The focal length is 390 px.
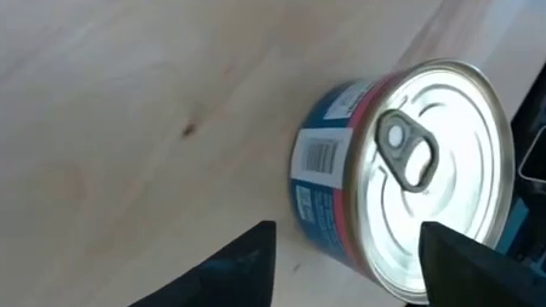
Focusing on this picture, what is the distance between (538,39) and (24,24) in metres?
0.257

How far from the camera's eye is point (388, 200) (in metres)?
0.126

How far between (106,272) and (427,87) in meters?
0.117

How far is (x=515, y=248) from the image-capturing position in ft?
0.666

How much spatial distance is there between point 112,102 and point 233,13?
0.152ft

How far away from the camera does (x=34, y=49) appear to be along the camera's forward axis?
103 millimetres

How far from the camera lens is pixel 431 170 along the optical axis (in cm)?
13.2

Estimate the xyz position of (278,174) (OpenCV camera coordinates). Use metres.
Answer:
(0.002, 0.007, 0.140)

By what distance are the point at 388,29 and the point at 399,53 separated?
0.011m

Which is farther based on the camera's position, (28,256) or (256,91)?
(256,91)

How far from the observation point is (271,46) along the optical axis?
134 millimetres

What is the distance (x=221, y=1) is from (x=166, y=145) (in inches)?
1.87

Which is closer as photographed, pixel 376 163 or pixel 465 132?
pixel 376 163

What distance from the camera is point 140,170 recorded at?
0.117 meters

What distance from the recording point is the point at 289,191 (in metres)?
0.147

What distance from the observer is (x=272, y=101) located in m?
0.136

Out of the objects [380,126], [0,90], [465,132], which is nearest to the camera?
[0,90]

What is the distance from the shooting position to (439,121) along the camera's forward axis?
0.138 metres

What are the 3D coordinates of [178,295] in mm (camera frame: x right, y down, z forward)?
(-15, 23, 64)

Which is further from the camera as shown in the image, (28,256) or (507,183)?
(507,183)

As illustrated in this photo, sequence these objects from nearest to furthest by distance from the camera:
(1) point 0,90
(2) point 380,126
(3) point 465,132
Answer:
(1) point 0,90 → (2) point 380,126 → (3) point 465,132

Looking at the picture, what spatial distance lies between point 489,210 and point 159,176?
0.127 m

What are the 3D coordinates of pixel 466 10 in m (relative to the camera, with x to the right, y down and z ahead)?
(0.094, -0.070, 0.187)
